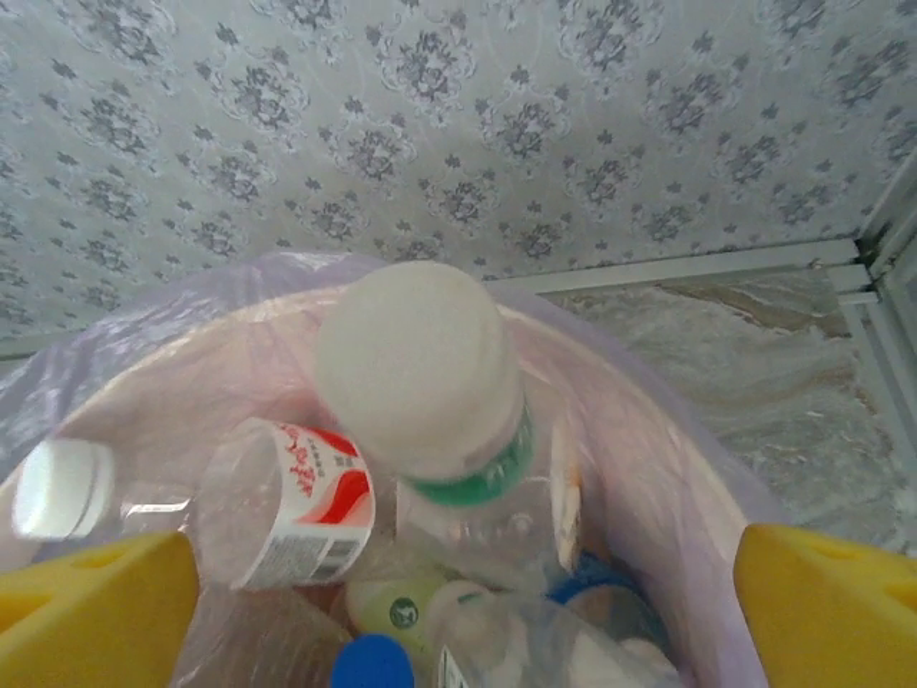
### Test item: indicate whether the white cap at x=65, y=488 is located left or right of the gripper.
Left

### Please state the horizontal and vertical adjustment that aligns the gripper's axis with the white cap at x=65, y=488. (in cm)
Left 13.0 cm and down 4.8 cm

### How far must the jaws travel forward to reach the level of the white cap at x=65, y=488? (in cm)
Roughly 7.5 cm

